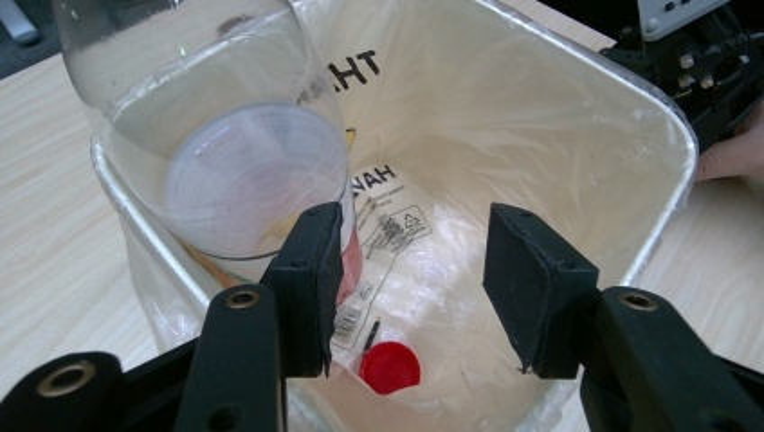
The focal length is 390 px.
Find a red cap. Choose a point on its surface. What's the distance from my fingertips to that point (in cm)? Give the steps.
Where the fingertips would meet: pixel (415, 242), depth: about 11.4 cm
Red cap: pixel (391, 369), depth: about 21.7 cm
Forward = object depth - fingertip depth = 21.7 - 11.4 = 10.3 cm
Right of the fingertips: about -0.4 cm
Down from the fingertips: about 7.8 cm
Distance = sqrt(forward^2 + right^2 + down^2) = sqrt(10.3^2 + (-0.4)^2 + 7.8^2) = 12.9 cm
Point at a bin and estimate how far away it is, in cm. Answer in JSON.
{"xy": [673, 135], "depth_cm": 13.6}
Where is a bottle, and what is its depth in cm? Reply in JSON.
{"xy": [224, 117], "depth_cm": 8.9}
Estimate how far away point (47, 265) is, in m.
0.252
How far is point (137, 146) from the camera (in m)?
0.090
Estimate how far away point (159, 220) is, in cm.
11.0
